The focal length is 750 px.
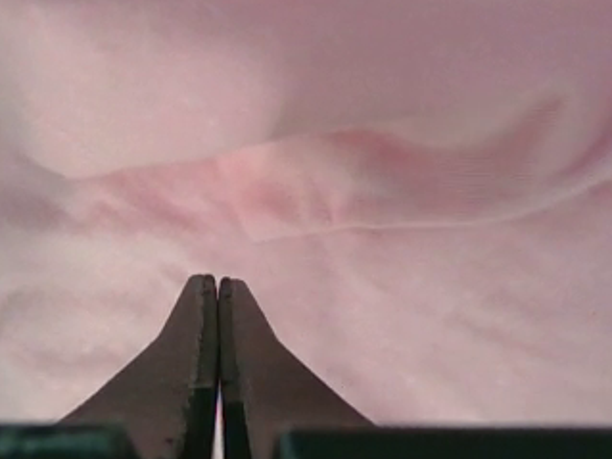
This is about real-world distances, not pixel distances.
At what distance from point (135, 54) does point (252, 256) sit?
7.0cm

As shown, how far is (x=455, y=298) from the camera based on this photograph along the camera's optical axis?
190 mm

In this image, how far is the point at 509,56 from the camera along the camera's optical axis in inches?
6.52

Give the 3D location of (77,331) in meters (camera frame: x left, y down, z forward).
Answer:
(0.074, 0.033, 0.238)

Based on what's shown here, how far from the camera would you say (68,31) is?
157mm

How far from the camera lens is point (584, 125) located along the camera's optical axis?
16.6 cm

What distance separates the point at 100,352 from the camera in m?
0.238

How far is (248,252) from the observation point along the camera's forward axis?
206 millimetres

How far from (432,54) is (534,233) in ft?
0.154

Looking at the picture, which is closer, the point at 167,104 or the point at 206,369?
the point at 206,369

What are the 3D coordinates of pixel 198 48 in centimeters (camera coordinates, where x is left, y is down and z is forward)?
(2.3, -3.8, 15.6)

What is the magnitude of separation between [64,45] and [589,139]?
11.6cm

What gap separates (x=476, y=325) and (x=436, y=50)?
0.068m

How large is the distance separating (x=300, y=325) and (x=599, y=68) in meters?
0.099

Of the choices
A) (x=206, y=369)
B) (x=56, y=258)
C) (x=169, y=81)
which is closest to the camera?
(x=206, y=369)

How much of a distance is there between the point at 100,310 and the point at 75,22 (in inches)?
4.08

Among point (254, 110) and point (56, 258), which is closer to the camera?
point (254, 110)

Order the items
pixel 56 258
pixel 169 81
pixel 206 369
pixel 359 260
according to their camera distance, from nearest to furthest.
pixel 206 369, pixel 169 81, pixel 359 260, pixel 56 258

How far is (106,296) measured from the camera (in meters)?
0.229

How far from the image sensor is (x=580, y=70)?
162mm

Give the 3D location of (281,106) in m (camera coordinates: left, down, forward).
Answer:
(0.006, -0.027, 0.162)

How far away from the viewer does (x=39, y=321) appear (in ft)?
0.795
